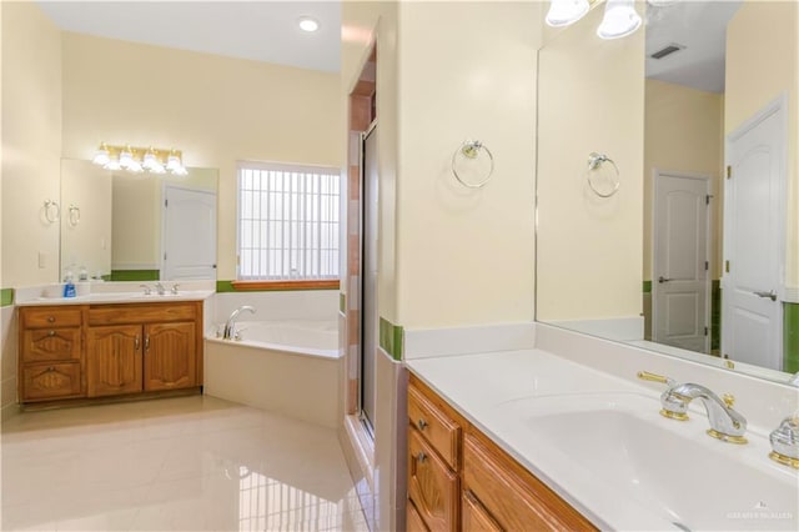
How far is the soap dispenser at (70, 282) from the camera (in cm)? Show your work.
Opposite edges: (70, 270), (69, 298)
Physical size ~ 23.0 cm
Size in pixels = sqrt((70 - 69)**2 + (298 - 270)**2) = 28 px
Focal length ~ 400 px
Distance from the camera = focal length * physical size / size in pixels = 400 * 23.0 / 28 = 328.6 cm
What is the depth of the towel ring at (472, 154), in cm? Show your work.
Opposite edges: (472, 140), (472, 189)
Physical size ~ 18.2 cm
Size in pixels = 189 - 140 = 49 px
Distance from the camera = focal length * physical size / size in pixels = 400 * 18.2 / 49 = 148.6 cm
